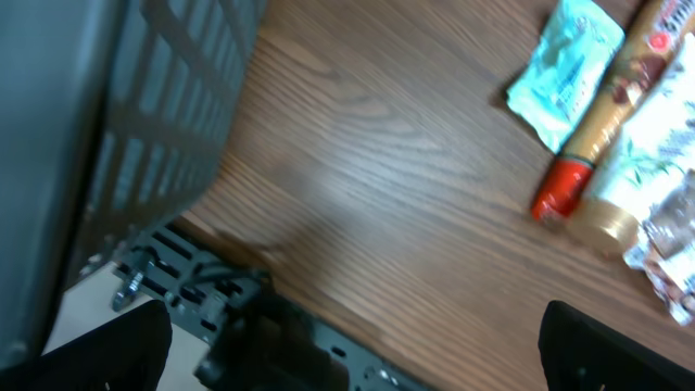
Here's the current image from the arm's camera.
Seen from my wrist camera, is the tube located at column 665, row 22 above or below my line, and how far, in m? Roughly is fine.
0.07 up
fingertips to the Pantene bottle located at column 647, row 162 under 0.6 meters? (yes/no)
Yes.
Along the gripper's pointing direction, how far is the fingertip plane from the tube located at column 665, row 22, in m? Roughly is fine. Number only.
0.30
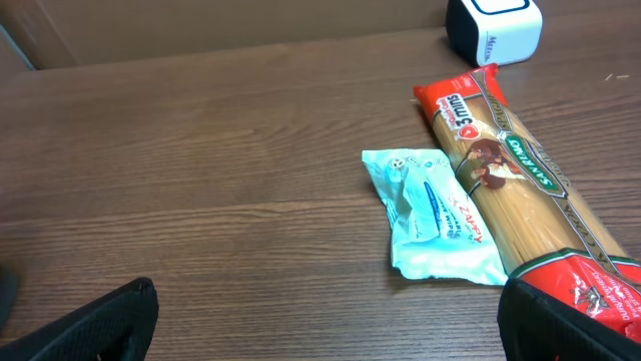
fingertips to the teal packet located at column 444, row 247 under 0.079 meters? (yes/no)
No.
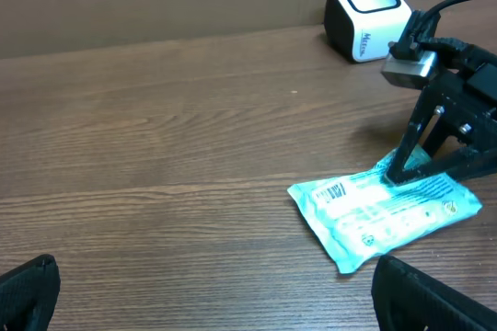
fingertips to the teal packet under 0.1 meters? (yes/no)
No.
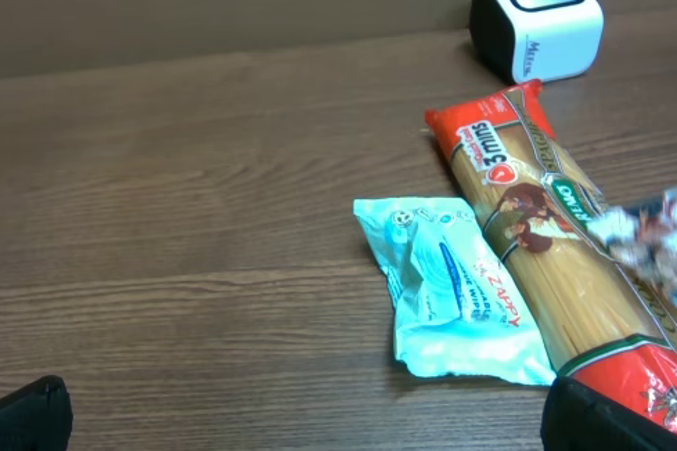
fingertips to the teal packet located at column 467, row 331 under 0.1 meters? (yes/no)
No.
